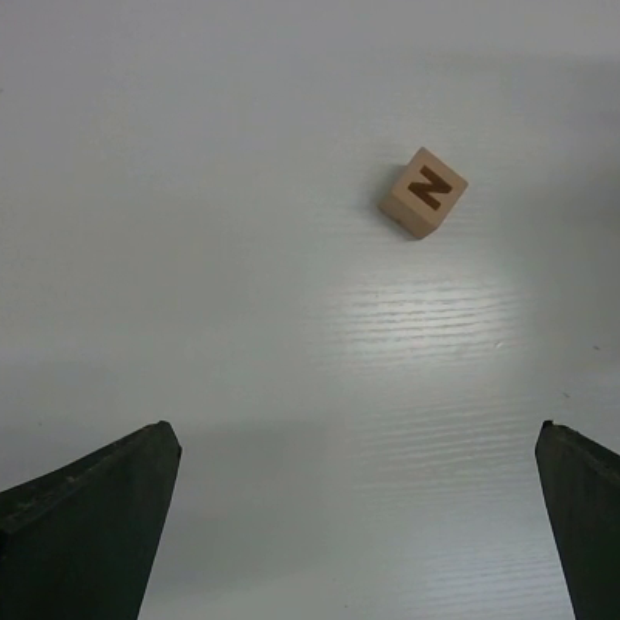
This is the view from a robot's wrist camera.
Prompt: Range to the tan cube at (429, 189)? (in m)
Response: 0.297 metres

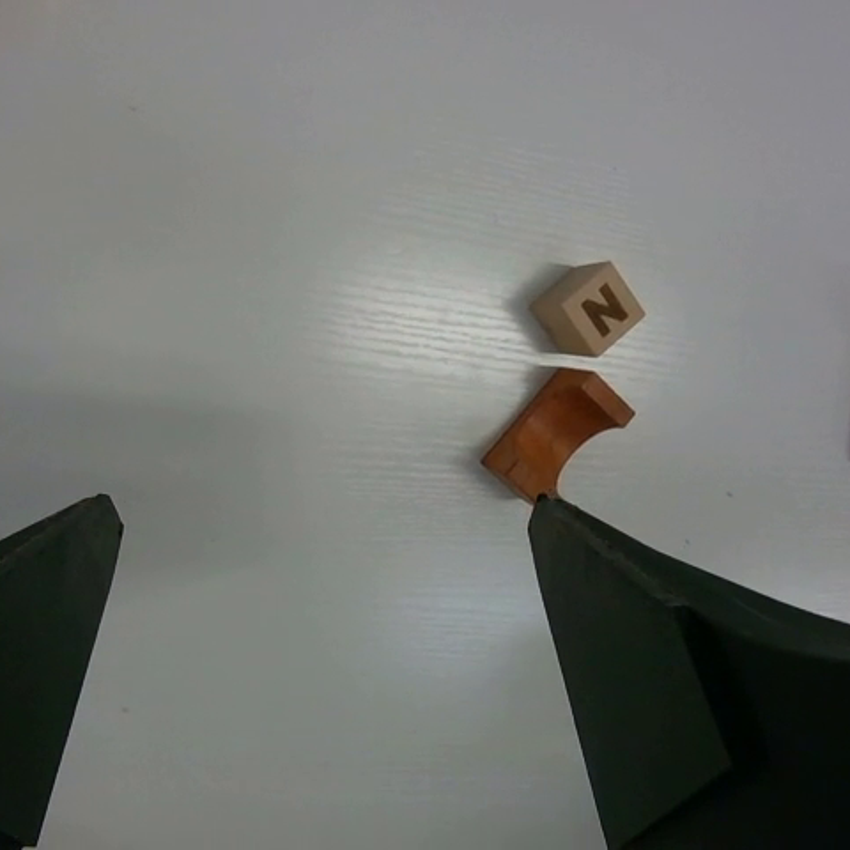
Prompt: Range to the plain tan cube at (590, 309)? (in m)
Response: 0.293 metres

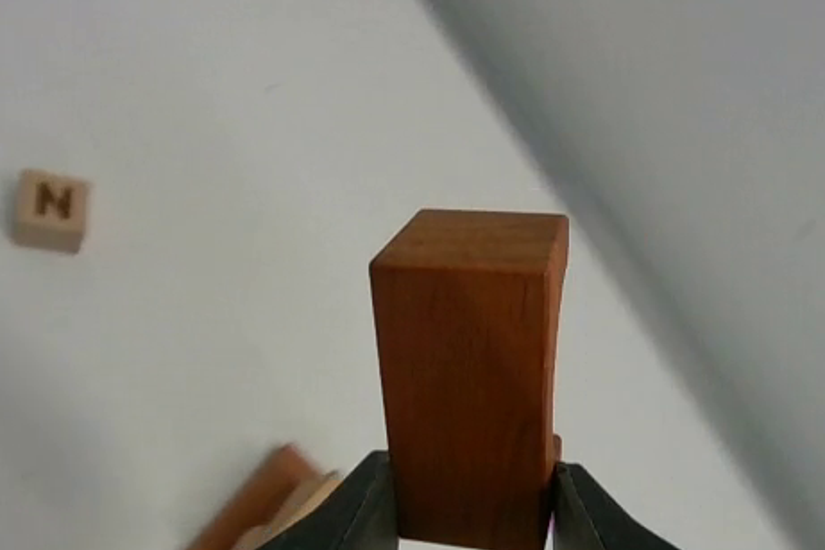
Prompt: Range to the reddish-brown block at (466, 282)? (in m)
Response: 0.110 metres

